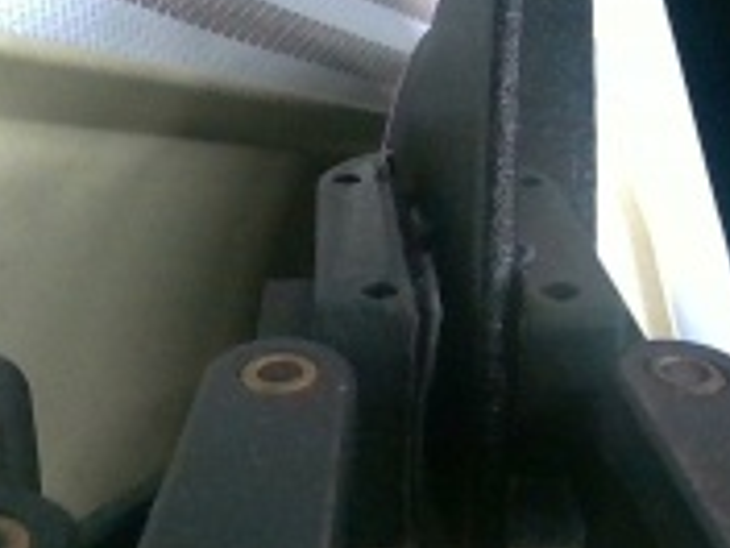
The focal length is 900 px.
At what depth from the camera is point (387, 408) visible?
85 mm

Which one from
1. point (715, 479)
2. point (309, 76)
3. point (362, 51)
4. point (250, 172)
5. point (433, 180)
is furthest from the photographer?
point (362, 51)

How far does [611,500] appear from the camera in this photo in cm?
7.8

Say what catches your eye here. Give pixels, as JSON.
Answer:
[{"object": "plate", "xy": [520, 97]}]

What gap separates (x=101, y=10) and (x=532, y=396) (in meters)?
0.101

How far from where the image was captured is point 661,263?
418 mm

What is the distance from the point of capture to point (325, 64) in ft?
0.665

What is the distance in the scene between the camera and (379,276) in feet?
0.303

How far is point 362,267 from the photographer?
0.094 meters

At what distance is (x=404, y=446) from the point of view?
0.085 meters

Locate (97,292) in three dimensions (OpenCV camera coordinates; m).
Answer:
(-0.039, 0.003, 0.131)

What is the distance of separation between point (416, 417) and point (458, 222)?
0.071ft

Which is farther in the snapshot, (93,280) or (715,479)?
(93,280)

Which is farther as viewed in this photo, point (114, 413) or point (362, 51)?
point (362, 51)

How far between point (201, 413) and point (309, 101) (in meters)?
0.110

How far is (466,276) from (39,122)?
2.78 inches

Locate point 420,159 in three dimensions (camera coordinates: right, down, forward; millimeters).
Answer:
(7, -15, 121)

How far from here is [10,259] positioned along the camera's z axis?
0.119 meters
